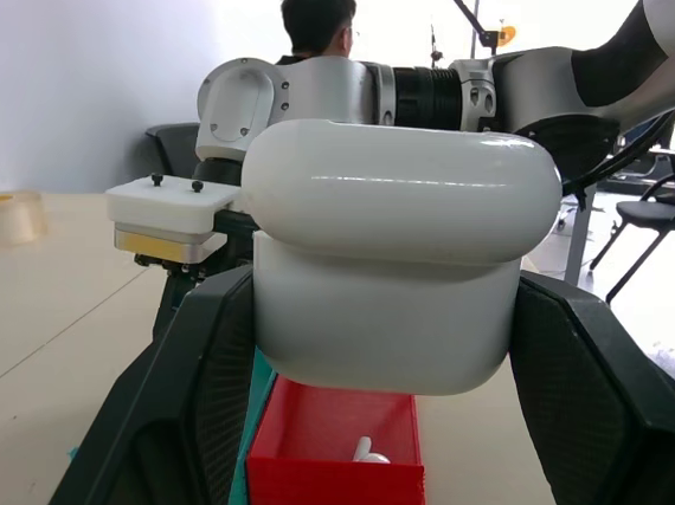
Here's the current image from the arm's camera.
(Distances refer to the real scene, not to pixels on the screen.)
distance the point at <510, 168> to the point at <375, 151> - 2 cm
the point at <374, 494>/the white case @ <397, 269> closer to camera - the white case @ <397, 269>
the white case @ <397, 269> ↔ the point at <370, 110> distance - 21 cm
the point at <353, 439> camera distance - 27 cm
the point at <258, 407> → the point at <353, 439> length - 6 cm
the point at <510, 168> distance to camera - 7 cm
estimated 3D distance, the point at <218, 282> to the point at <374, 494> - 16 cm
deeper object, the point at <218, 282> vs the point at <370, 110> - the point at <370, 110>
